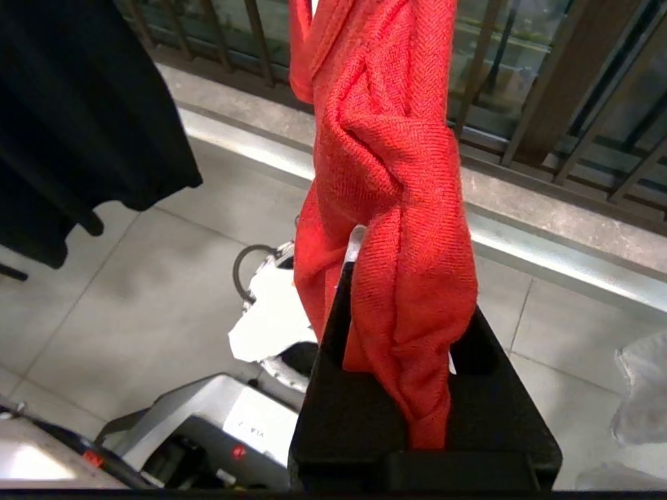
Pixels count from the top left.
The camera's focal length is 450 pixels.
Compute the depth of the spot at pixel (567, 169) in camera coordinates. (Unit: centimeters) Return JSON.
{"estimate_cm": 93.5}
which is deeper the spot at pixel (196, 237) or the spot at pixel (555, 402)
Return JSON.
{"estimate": "spot at pixel (196, 237)"}
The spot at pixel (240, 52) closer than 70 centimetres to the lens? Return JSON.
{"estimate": false}
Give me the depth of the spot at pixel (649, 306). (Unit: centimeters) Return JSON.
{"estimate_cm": 107.5}
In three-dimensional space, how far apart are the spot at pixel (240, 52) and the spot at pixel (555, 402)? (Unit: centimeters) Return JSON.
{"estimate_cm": 115.3}
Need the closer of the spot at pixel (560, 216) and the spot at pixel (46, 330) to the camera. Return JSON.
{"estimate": "spot at pixel (560, 216)"}
